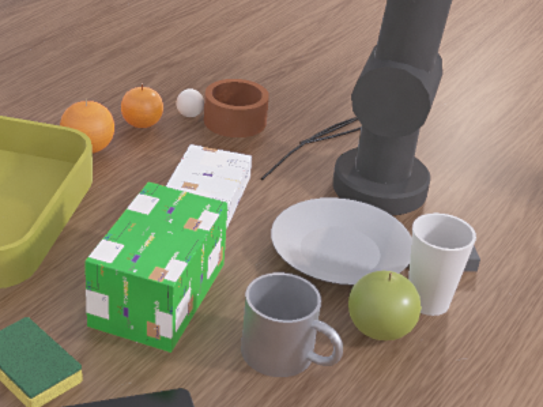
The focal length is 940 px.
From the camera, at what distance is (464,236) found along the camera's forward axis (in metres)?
1.09

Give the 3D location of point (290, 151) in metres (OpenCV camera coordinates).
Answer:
(0.027, -0.075, 1.377)

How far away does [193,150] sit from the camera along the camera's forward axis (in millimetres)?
1298

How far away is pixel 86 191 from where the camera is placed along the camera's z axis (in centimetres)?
125.5

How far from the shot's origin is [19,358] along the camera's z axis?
0.96 m

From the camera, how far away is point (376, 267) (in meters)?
1.17

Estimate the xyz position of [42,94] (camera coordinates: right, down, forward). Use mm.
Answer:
(-362, -172, 1466)

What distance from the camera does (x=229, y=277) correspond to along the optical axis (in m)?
1.14

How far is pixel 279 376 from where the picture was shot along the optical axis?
1010 millimetres

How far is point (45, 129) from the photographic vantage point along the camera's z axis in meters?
1.29

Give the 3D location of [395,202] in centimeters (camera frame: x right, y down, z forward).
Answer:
(16.1, -0.2, 125.5)

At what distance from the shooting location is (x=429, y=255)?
3.476 ft
